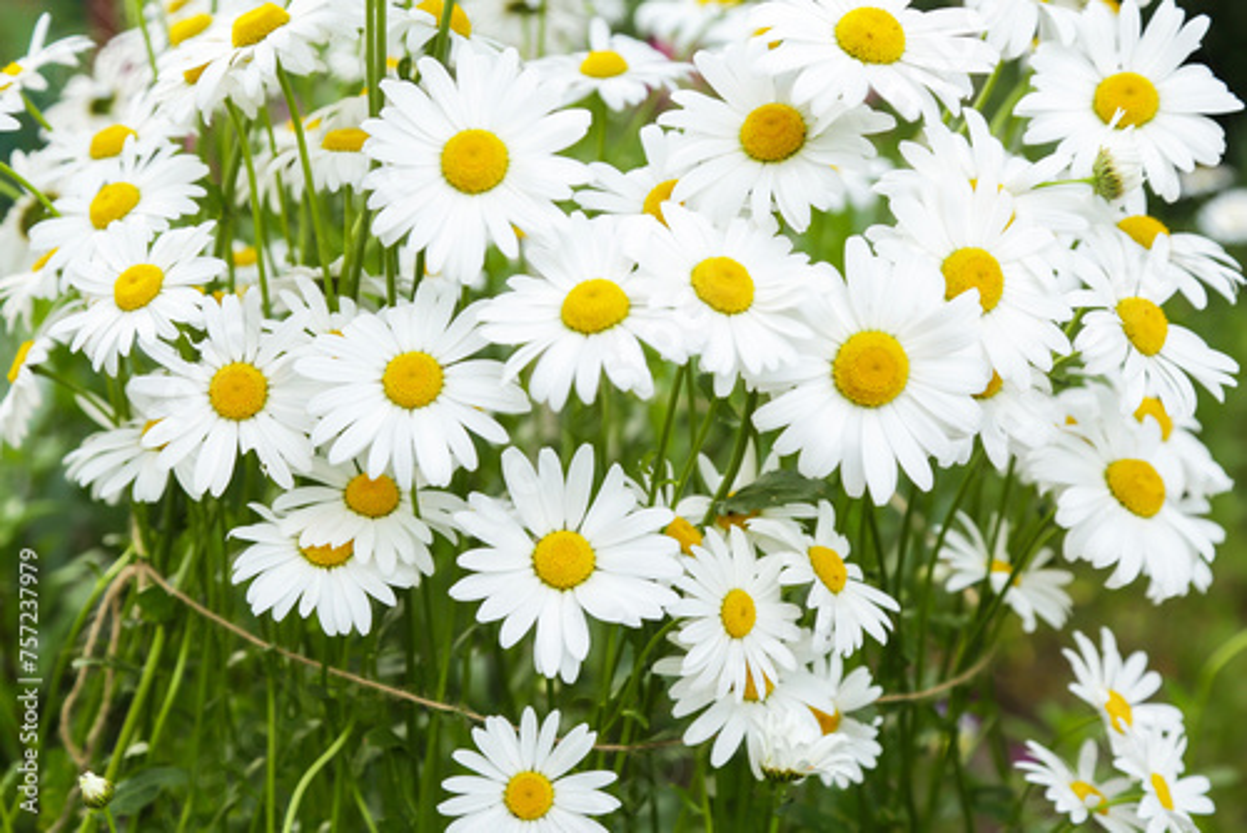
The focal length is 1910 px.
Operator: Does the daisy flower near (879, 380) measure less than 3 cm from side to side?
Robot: No
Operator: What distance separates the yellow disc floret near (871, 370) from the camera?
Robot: 49.6 cm
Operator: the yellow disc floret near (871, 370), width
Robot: 2.0 cm
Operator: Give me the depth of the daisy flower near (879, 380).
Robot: 49.6 cm
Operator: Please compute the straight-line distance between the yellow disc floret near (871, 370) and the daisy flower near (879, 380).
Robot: 0.3 cm
